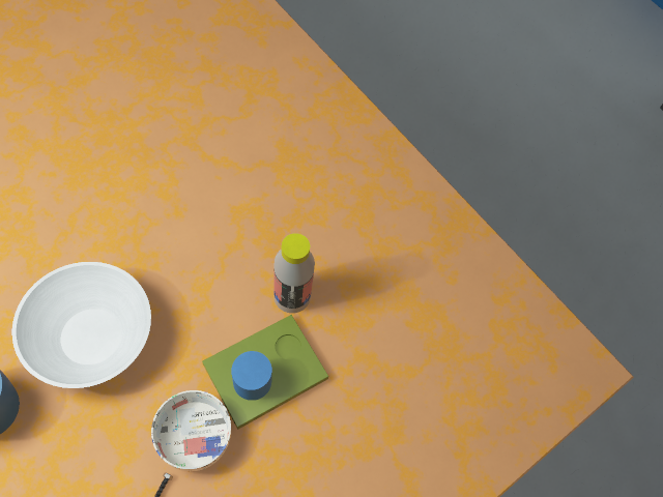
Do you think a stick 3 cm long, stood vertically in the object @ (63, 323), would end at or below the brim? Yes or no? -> Yes
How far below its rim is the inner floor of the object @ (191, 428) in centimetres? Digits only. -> 3
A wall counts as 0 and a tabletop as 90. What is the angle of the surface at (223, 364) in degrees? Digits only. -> 90
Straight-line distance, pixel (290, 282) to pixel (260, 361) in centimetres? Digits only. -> 9
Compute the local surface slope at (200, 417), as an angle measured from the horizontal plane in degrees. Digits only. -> 0
